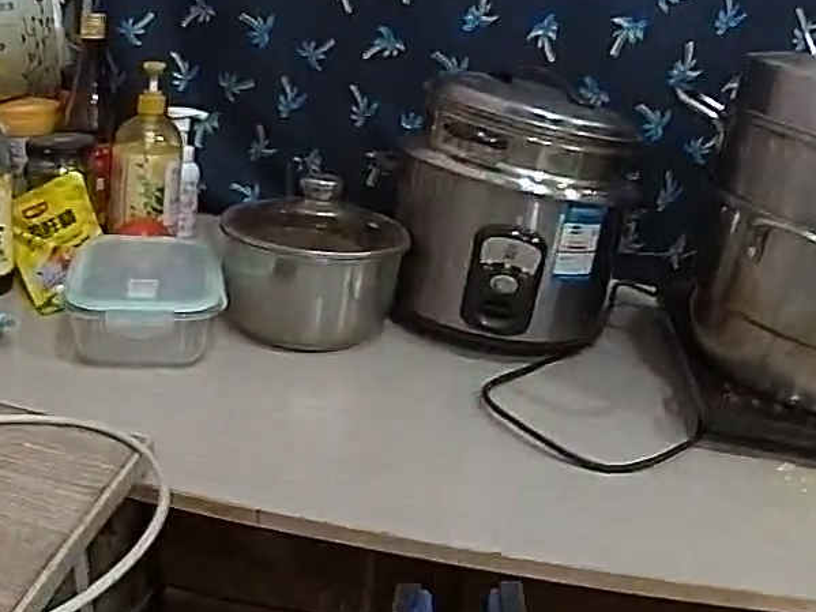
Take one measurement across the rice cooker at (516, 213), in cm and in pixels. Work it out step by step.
True size ≈ 22.6 cm
Edge pixels: (400, 184), (616, 239)
Size in the image = √((616 − 400)² + (239 − 184)²) = 223 px
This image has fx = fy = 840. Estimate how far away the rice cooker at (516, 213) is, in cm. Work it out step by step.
Depth = focal length × true size ÷ size in the image = 840 × 22.6 ÷ 223 = 85.1 cm
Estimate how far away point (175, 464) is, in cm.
59.6
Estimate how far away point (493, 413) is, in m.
0.75
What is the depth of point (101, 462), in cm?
53.2
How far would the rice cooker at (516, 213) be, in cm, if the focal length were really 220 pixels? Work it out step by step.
Depth = focal length × true size ÷ size in the image = 220 × 22.6 ÷ 223 = 22.3 cm
